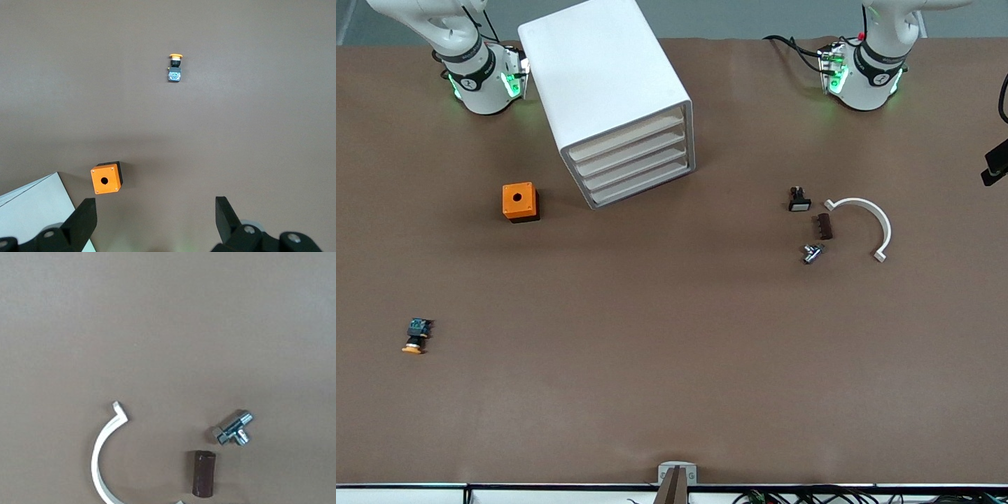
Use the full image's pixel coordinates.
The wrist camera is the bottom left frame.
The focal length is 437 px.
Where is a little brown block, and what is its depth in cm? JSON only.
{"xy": [202, 473], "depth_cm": 60.8}
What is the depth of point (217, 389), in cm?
61.4
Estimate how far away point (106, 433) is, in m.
0.599
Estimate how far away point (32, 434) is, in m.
0.617
